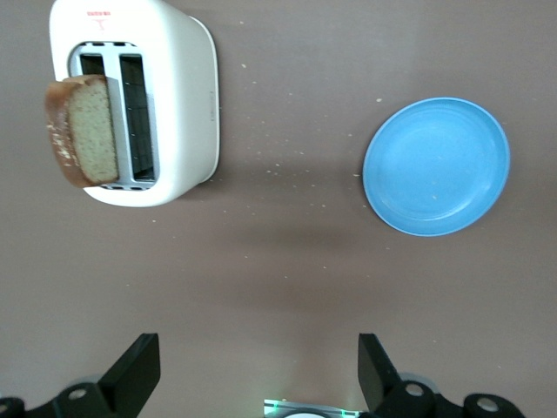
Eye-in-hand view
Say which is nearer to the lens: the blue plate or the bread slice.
The bread slice.
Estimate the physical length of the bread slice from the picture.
9.9 centimetres.
